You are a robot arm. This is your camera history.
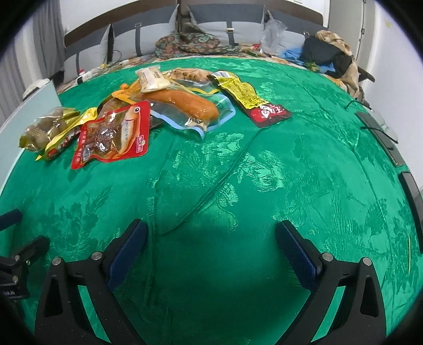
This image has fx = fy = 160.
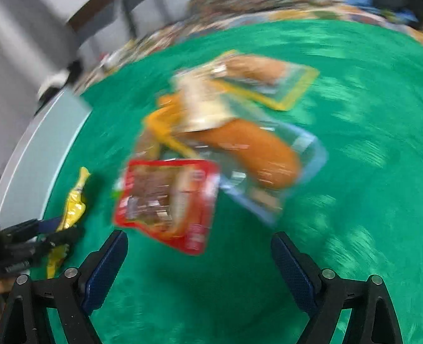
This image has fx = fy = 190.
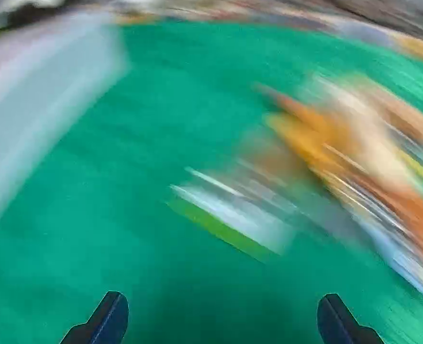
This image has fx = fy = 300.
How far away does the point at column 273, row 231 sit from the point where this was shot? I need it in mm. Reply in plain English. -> The depth is 194mm.
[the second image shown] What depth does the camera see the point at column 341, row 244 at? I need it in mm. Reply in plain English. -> Somewhere near 105mm.
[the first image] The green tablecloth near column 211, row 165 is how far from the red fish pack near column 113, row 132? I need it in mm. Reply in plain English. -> I'd say 123mm.
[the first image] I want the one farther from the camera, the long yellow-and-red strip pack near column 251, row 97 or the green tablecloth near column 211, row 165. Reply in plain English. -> The long yellow-and-red strip pack, I'd say.
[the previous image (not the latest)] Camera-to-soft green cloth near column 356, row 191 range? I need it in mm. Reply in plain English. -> 118mm.
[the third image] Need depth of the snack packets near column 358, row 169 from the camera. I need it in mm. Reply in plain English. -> Close to 178mm.
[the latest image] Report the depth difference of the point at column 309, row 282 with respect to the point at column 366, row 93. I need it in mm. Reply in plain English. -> Looks like -101mm.
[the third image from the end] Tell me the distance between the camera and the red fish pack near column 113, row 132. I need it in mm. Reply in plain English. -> Close to 165mm.
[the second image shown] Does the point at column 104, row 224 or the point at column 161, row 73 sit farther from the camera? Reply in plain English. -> The point at column 161, row 73.
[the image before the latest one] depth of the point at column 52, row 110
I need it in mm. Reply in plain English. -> About 292mm from the camera.
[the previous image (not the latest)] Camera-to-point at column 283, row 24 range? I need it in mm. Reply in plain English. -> Maybe 303mm.
